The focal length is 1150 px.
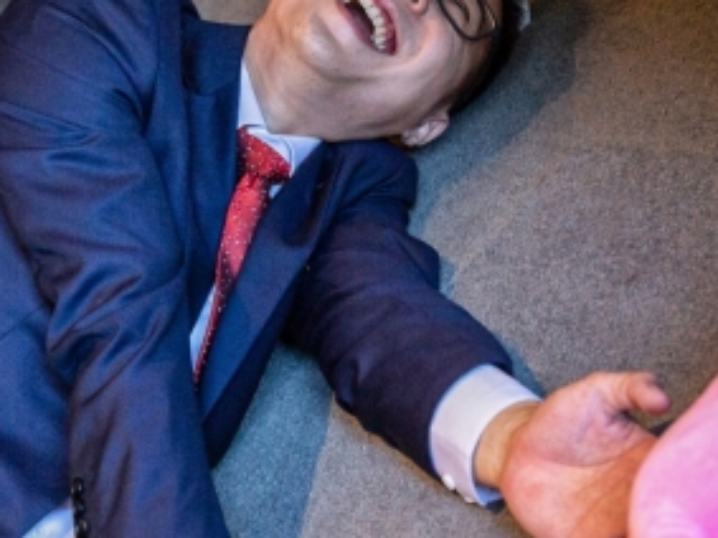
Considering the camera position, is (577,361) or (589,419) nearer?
(589,419)

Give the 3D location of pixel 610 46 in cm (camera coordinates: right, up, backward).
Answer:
(27, 23, -123)

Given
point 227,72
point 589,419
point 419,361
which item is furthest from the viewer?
point 227,72

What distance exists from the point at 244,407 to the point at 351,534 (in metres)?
0.20

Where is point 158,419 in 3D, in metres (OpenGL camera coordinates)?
(-0.16, -0.12, -0.93)

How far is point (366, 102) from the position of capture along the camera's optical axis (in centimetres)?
112

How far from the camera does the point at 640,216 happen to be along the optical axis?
1045 millimetres

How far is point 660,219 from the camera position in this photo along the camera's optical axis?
3.37 ft

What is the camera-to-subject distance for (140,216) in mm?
1011

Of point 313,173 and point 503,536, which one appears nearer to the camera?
point 503,536

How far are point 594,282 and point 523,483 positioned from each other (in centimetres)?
25

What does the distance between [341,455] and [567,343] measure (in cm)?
23

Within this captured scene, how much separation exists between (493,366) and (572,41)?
485mm

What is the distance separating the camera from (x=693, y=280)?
961mm

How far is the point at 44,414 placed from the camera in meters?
1.01

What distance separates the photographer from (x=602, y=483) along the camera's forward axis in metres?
0.81

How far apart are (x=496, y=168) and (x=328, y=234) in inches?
8.0

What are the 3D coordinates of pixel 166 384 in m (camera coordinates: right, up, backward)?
(-0.16, -0.10, -0.95)

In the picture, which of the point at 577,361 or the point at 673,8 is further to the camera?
the point at 673,8

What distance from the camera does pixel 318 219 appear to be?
1.10 meters

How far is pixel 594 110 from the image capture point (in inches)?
46.4

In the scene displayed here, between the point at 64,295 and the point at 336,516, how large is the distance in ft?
0.98

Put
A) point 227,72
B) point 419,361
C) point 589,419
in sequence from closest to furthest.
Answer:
point 589,419 < point 419,361 < point 227,72
